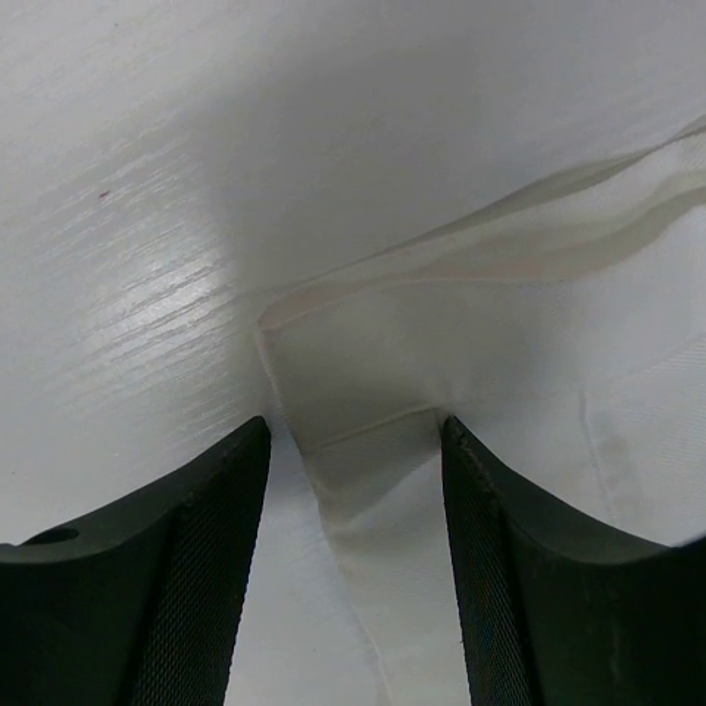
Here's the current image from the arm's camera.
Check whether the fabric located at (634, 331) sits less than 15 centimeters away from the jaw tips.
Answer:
Yes.
